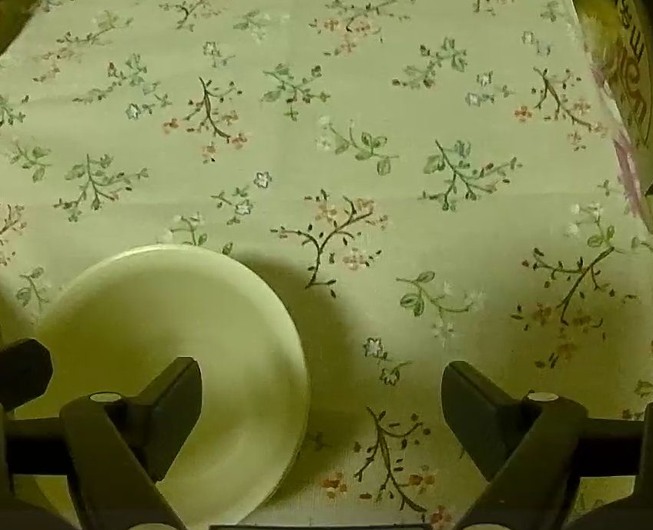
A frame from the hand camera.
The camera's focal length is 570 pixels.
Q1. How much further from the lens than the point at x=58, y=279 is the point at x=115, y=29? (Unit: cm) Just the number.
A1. 8.8

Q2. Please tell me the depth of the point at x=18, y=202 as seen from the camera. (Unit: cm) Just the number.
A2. 31.0

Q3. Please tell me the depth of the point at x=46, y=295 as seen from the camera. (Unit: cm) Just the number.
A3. 27.9

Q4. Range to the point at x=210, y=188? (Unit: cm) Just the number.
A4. 30.2

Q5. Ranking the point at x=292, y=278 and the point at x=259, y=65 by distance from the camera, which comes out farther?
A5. point at x=259, y=65

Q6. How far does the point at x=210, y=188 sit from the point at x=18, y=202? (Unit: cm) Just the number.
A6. 12.5

